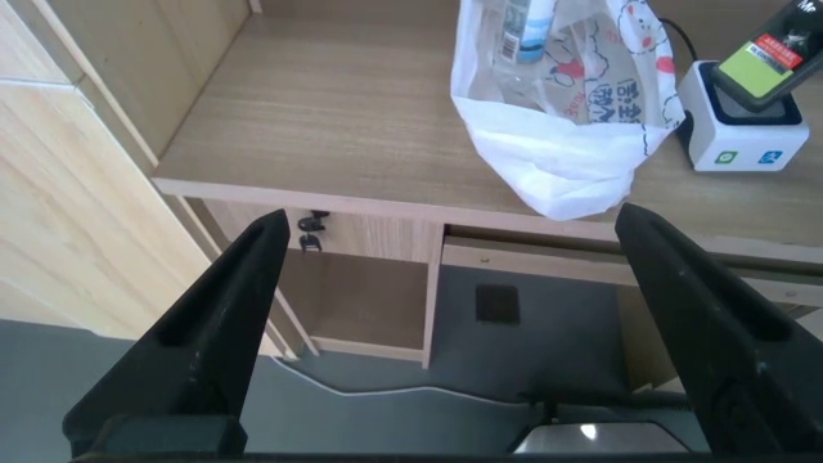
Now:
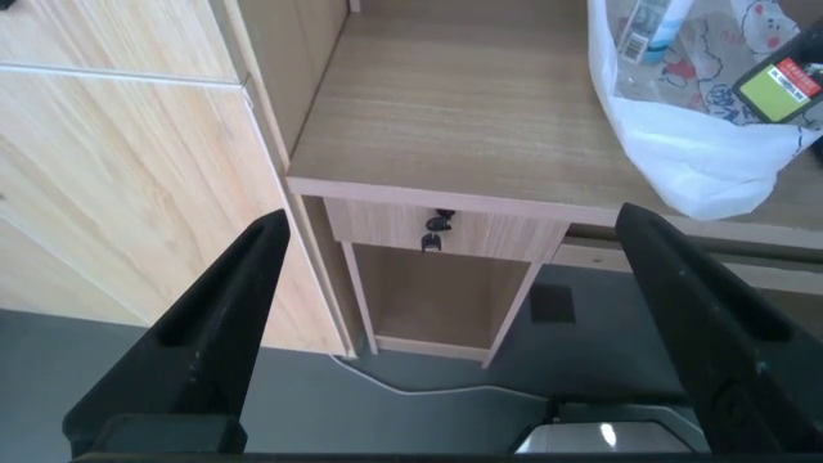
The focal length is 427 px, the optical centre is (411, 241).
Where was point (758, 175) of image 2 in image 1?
[609, 174]
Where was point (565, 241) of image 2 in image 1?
[446, 241]
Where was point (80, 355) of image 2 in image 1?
[19, 358]
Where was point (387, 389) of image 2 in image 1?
[327, 390]
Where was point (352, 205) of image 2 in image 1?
[231, 206]
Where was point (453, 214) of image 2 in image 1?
[327, 214]
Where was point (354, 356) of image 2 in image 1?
[294, 358]
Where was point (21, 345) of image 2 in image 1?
out of view
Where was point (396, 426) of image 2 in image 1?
[333, 427]
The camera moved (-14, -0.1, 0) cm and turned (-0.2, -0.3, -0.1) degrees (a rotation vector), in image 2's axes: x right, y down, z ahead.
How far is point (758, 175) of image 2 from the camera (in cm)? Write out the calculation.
In image 1: (609, 174)
Lens distortion: small
Without the rotation = (609, 174) rotated by (0.2, 0.3, 0.1) degrees = (612, 173)
Shift in x = 612 − 758 = -146 px
Pixels from centre = 612 − 411 = 201 px
Depth = (focal length × move right − pixels from centre × move ahead) / shift = (427 × (-14) − 201 × 0) / (-146) = (-5978 − 0) / (-146) = -5978 / (-146) = 40.9 cm
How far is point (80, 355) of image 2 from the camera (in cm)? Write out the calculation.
In image 1: (19, 358)
Lens distortion: small
Without the rotation = (19, 358) rotated by (0.2, 0.3, 0.1) degrees = (23, 355)
Shift in x = 23 − 80 = -57 px
Pixels from centre = 23 − 411 = -388 px
Depth = (focal length × move right − pixels from centre × move ahead) / shift = (427 × (-14) − (-388) × 0) / (-57) = (-5978 − 0) / (-57) = -5978 / (-57) = 104.9 cm
